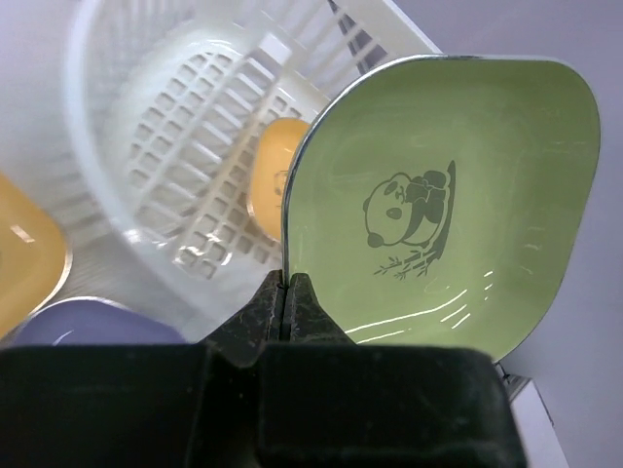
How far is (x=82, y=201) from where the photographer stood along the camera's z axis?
13.46 inches

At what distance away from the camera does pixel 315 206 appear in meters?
0.164

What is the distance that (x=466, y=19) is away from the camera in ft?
1.488

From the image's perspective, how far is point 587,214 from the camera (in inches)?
17.40

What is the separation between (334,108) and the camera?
0.142 meters

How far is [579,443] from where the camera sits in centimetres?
58.9

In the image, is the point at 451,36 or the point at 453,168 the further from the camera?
the point at 451,36

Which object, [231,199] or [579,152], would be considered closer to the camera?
[579,152]

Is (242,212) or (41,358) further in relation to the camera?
(242,212)

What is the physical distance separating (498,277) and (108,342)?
31.1cm

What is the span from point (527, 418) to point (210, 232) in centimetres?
56.9

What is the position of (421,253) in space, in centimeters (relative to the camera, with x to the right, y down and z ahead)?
(6.0, 0.8, 19.5)

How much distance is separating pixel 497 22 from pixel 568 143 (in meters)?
0.348

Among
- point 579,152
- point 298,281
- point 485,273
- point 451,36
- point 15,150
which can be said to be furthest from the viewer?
point 451,36

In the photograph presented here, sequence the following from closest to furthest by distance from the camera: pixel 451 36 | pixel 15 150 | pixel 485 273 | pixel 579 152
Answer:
pixel 579 152 < pixel 485 273 < pixel 15 150 < pixel 451 36

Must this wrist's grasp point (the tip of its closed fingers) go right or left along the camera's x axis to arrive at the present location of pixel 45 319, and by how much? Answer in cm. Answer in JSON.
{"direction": "left", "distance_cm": 19.8}

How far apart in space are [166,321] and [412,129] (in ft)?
0.963

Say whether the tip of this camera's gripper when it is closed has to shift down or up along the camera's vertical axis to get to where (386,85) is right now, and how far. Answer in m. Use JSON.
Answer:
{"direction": "up", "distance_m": 0.074}

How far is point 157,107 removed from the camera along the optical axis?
1.257 ft

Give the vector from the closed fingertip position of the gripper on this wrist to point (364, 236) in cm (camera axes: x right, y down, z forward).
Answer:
(3.4, -1.7, 3.1)

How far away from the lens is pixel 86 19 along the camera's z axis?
0.232 metres

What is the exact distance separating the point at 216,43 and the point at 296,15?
9.4cm

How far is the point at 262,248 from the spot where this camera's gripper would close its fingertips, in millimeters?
264

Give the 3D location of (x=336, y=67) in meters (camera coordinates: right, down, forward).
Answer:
(0.034, -0.181, 0.406)

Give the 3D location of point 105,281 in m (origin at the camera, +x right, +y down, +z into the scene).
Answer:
(-0.179, 0.039, 0.342)

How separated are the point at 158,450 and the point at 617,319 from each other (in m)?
0.596

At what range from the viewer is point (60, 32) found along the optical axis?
0.356 meters
